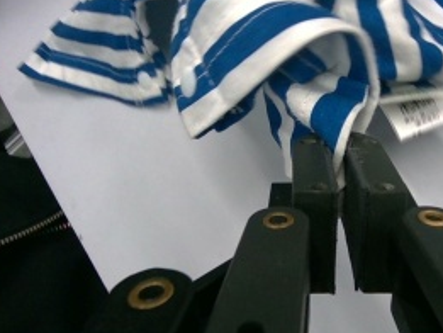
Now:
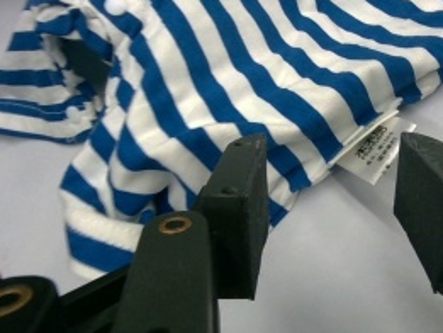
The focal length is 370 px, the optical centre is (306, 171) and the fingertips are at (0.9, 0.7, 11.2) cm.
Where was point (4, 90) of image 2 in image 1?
[73, 47]
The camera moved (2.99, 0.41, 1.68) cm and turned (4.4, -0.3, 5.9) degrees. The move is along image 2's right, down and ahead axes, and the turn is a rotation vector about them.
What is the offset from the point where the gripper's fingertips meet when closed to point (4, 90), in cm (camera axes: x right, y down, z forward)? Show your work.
In image 1: (73, 47)
Lens distortion: small
With the camera's turn undone = (73, 47) rotated by (-4.4, 0.3, -5.9) degrees = (70, 102)
Parallax in x = 70 - 4 = 66 px
Pixels from centre = 70 - 306 = -236 px
Depth = (focal length × move right - pixels from centre × move ahead) / parallax = (370 × 2.99 - (-236) × 1.68) / 66 = (1106.3 - (-396.48)) / 66 = 1502.78 / 66 = 22.8 cm
Right of the camera ≈ -18.8 cm
Down from the camera ≈ -5.0 cm
Offset = (right, down, depth) - fingertips = (-18.8, -5.0, 22.8) - (0.9, 0.7, 11.2) = (-19.7, -5.7, 11.6) cm
Between the fingers? no
